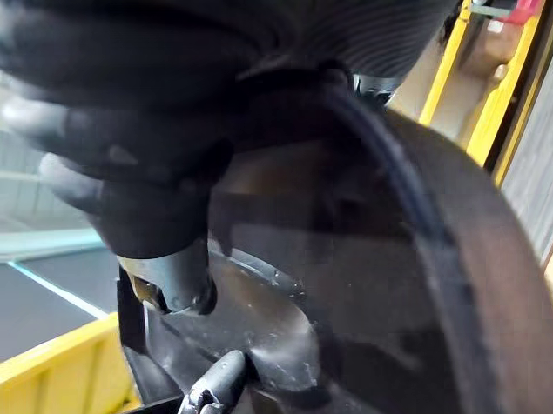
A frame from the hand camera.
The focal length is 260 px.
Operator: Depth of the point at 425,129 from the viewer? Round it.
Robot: 3 inches
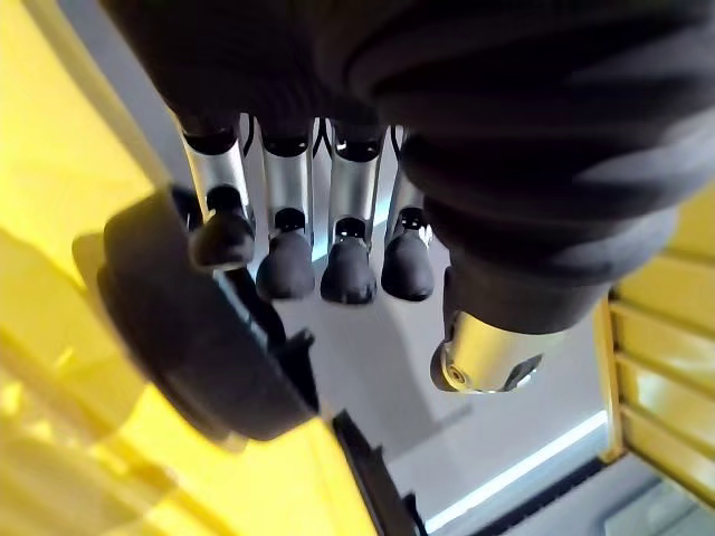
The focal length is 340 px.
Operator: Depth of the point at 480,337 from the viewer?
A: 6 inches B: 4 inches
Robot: B
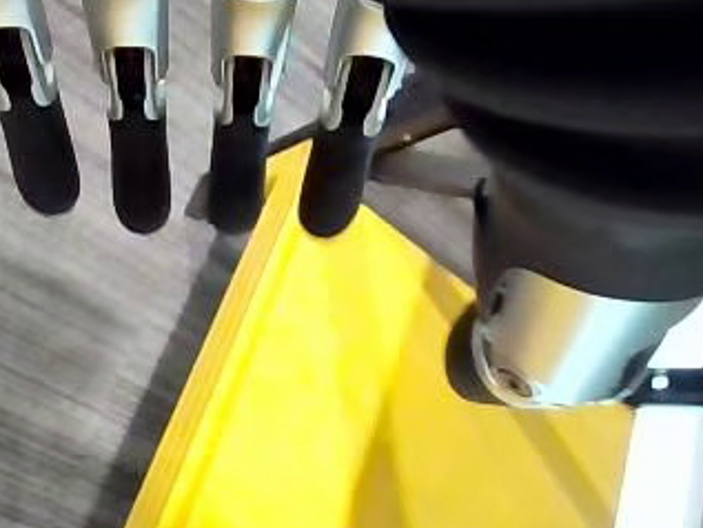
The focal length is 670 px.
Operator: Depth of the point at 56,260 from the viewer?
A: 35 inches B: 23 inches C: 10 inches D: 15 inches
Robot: B
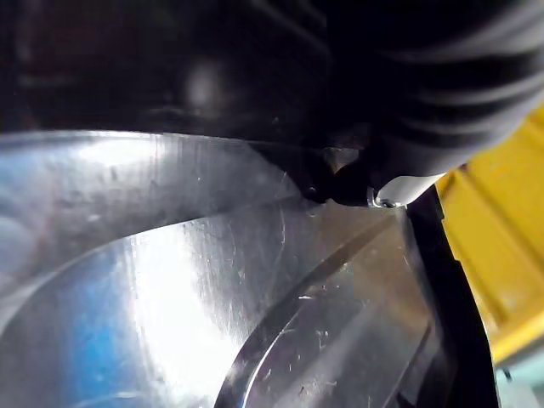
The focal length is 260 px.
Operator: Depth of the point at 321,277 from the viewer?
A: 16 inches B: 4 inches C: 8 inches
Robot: B
